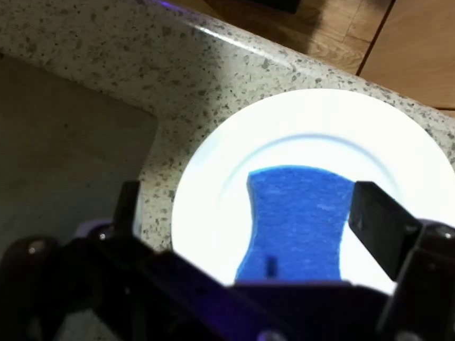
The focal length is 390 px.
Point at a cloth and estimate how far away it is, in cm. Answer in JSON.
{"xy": [298, 219], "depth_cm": 30.3}
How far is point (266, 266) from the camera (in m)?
0.31
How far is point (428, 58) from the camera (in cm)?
71.2
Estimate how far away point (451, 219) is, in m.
0.30
